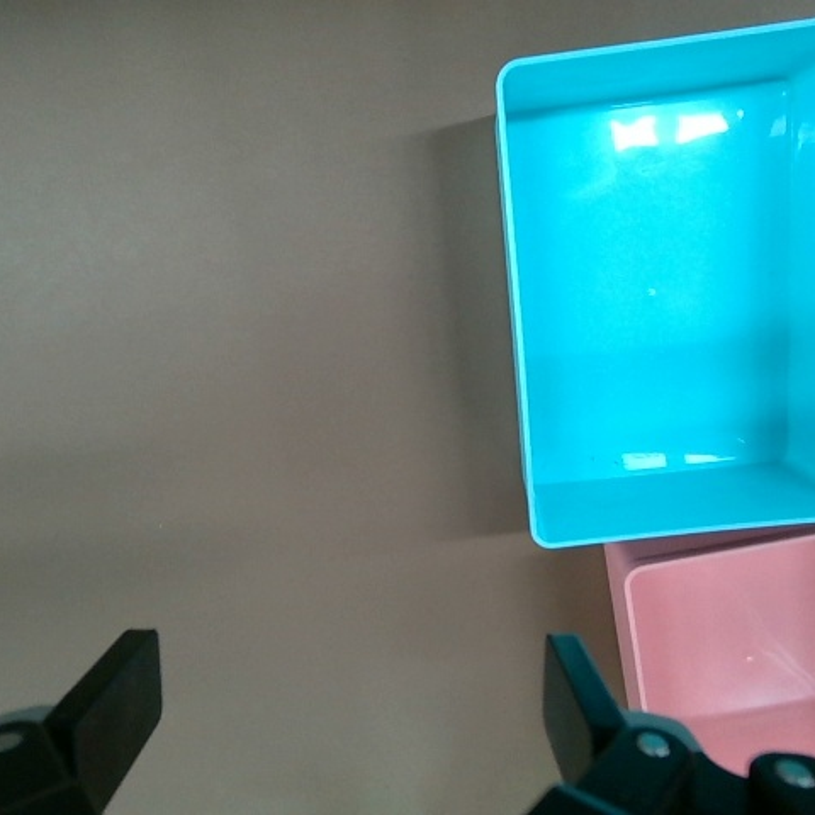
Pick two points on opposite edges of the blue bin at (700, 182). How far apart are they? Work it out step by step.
Actual size: about 31.5 cm
Edge pixels: (697, 37), (736, 526)
Apparent size = sqrt((736 - 697)^2 + (526 - 37)^2) = 491 px
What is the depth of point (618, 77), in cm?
43.2
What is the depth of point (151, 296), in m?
0.53
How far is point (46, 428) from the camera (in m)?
0.56
